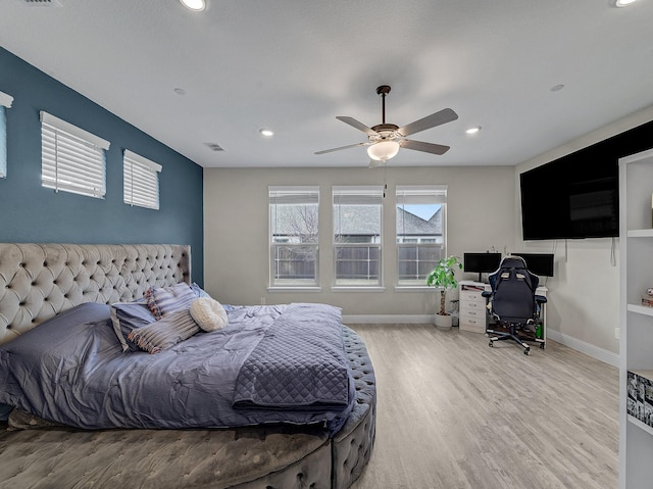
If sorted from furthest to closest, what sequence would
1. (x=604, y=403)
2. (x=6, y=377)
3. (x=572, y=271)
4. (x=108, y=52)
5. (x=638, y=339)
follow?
1. (x=572, y=271)
2. (x=604, y=403)
3. (x=108, y=52)
4. (x=6, y=377)
5. (x=638, y=339)

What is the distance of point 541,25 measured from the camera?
1.68 meters

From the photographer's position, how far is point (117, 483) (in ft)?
3.98

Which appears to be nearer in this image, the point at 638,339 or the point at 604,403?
the point at 638,339

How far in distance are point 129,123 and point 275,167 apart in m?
2.13

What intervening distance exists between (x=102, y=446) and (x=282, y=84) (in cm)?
261

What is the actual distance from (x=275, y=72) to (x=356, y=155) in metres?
2.08

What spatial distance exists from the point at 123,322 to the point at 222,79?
1995 mm

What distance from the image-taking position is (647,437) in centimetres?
121

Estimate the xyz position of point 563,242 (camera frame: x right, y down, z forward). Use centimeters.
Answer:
(327, -3, 386)

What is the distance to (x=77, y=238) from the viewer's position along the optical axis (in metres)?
2.40

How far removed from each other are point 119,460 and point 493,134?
4.29m

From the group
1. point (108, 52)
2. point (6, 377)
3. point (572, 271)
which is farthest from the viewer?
point (572, 271)

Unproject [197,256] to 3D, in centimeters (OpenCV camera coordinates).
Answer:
(-209, 20, 453)

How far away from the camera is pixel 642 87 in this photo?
7.82ft

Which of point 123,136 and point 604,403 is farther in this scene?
point 123,136

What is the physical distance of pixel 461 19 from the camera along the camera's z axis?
5.38 feet

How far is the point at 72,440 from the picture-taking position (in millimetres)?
1463

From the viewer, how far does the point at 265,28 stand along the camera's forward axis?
5.60 feet

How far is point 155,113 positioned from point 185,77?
0.86 meters

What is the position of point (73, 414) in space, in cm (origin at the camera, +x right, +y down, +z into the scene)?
(-139, 94, 154)

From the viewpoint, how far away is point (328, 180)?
4.72 meters

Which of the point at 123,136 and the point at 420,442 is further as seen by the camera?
the point at 123,136
